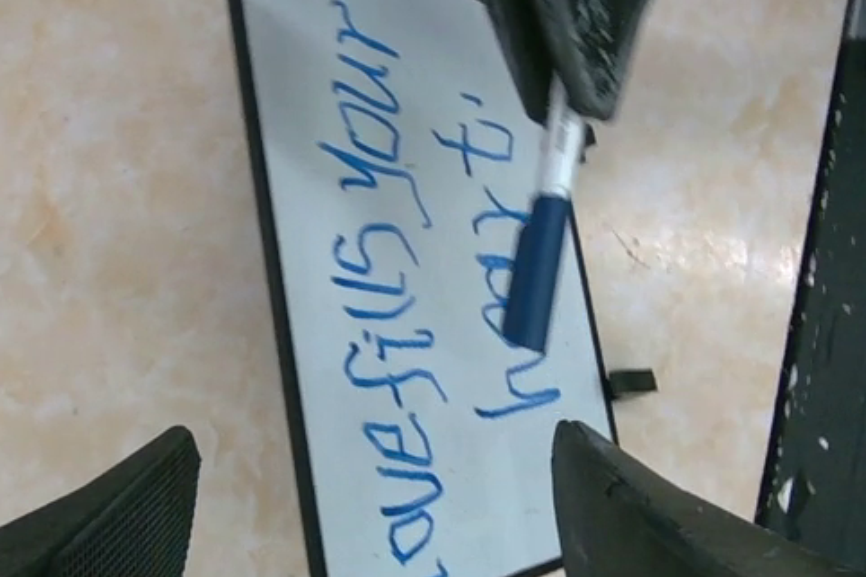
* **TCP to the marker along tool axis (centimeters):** 7.0
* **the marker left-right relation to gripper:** right
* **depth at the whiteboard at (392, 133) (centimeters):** 34.7
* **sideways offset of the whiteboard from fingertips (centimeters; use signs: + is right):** +0.7
